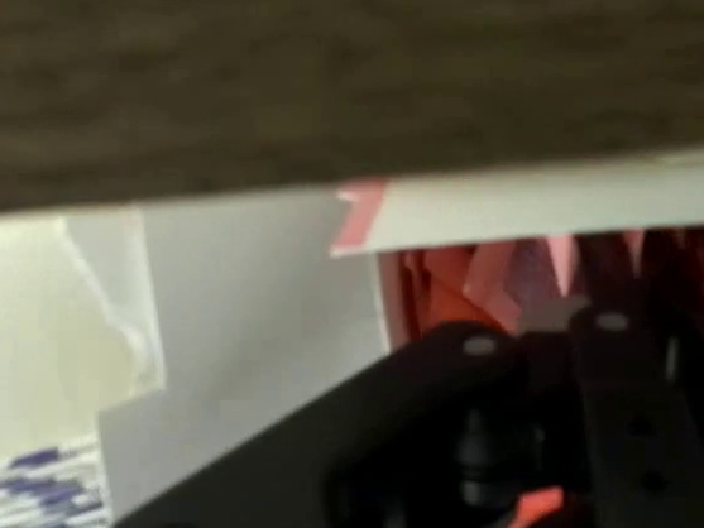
Could you check which is nearer to the camera, the point at 667,421 or the point at 550,264?
The point at 667,421 is closer to the camera.
Find the distance between the point at 636,494 and the camera.
Roughly 8.6 centimeters from the viewpoint.
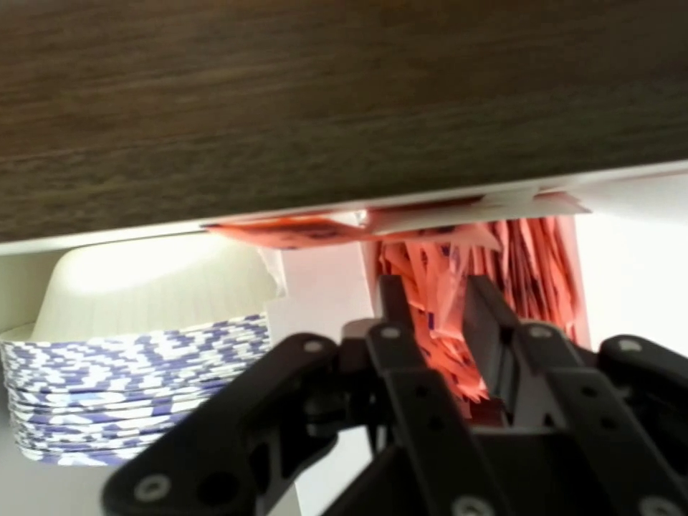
Could you check which is nearer to the camera, the point at 194,305 or the point at 274,165?
The point at 274,165 is closer to the camera.
Find the distance between the point at 421,153 and the camera.
Roughly 12.2 centimeters from the viewpoint.
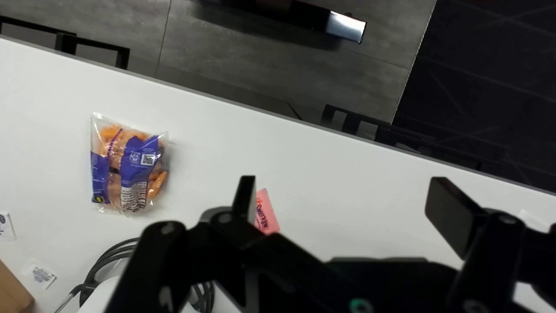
Could you check which is nearer to the camera, the point at 261,38 or the point at 146,150?
The point at 146,150 is closer to the camera.
Find the distance between the point at 243,125 and the camera.
Roughly 39.4 centimeters from the viewpoint.
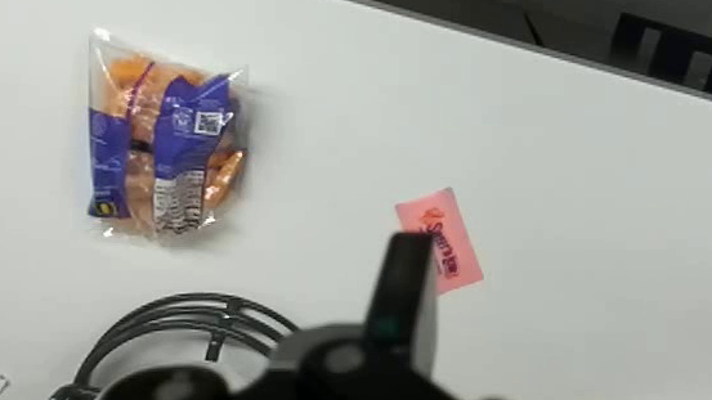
Could you check which is nearer to the camera, the point at 659,59 or the point at 264,118?
The point at 264,118 is closer to the camera.
Find the distance between the point at 567,216 and the camera.
Roughly 56.2 centimeters from the viewpoint.
